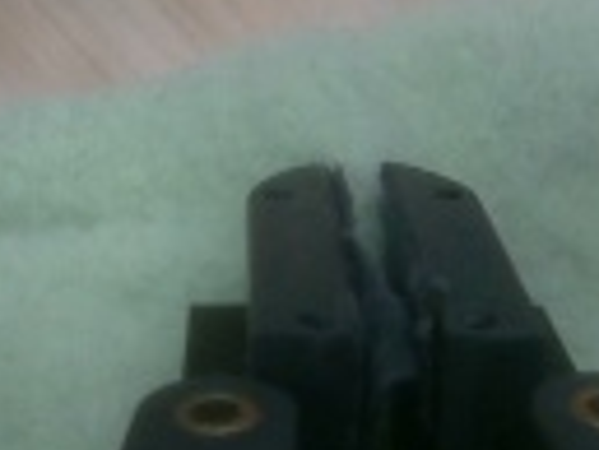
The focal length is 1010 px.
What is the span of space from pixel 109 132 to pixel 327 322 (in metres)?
0.06

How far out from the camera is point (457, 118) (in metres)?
0.12

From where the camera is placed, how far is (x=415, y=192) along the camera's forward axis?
9.7 centimetres

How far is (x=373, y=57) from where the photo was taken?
0.423ft

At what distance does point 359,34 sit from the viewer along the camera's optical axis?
13.5 cm

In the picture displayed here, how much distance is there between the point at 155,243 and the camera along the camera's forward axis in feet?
0.38

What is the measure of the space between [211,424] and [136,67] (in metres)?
0.08

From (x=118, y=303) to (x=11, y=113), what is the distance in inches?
1.66

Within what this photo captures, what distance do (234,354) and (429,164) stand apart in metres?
0.04

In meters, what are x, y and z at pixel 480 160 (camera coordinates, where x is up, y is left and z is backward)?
(0.007, -0.020, -0.114)

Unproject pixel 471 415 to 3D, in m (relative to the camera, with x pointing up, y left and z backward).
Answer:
(-0.014, -0.013, -0.076)

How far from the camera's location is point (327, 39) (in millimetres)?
134

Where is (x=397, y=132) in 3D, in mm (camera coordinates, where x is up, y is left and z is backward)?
(11, -11, -120)

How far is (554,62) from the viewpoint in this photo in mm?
119

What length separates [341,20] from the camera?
0.14m

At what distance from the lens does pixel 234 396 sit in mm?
71
